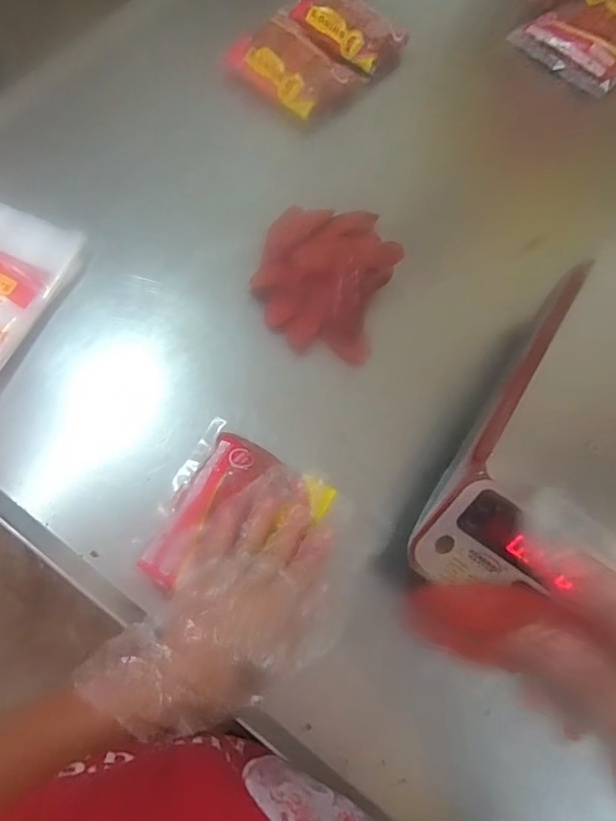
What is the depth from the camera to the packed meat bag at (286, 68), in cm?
59.5
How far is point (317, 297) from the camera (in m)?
0.471
